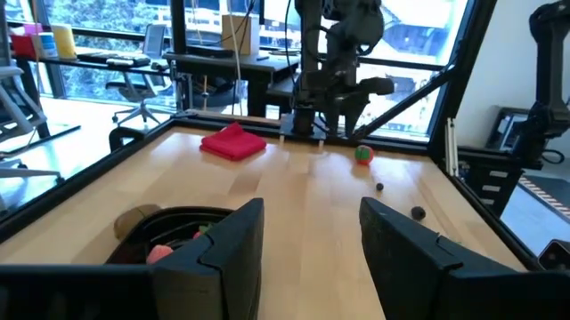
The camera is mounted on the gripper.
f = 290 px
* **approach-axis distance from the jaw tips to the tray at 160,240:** 21.9 centimeters
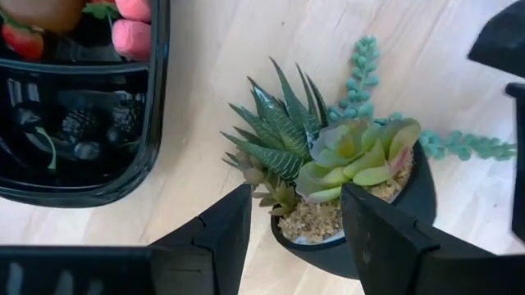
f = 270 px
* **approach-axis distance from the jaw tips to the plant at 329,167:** 3.3 centimeters
